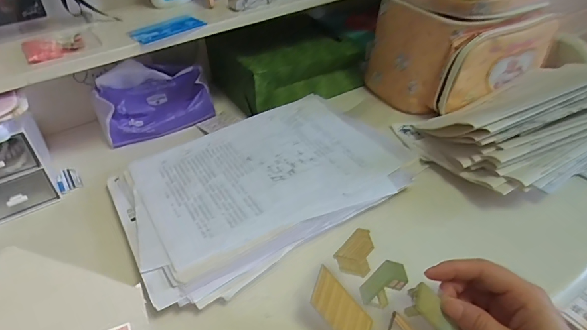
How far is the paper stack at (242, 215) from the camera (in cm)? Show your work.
Edges: (135, 259), (409, 151)
Physical size ≈ 34.4 cm
Size in pixels = √((409 − 135)² + (259 − 151)²) = 295 px
Focal length ≈ 400 px
Depth = focal length × physical size ÷ size in pixels = 400 × 34.4 ÷ 295 = 46.6 cm
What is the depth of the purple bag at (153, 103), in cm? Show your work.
Edges: (96, 114), (203, 79)
Physical size ≈ 16.0 cm
Size in pixels = √((203 − 96)² + (114 − 79)²) = 113 px
Depth = focal length × physical size ÷ size in pixels = 400 × 16.0 ÷ 113 = 56.6 cm
